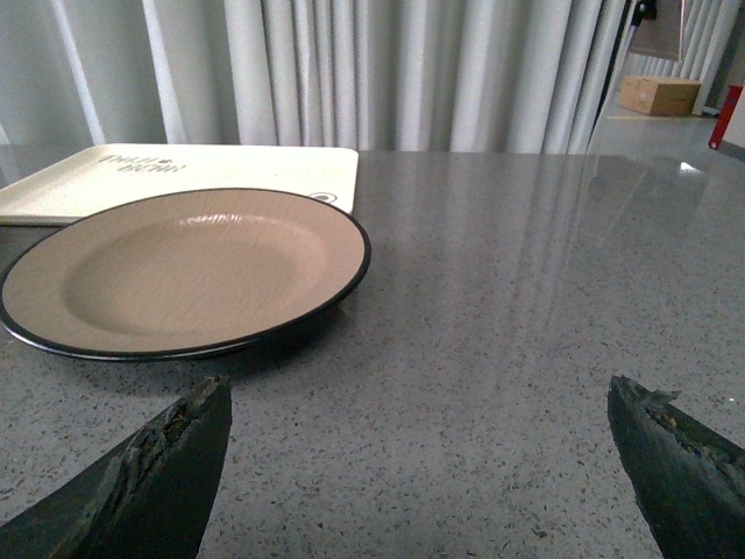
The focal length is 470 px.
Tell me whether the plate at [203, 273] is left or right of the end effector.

Left.

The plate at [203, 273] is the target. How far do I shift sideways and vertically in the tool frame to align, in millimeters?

131 mm left, then 89 mm down.

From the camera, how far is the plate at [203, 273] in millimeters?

332 mm.

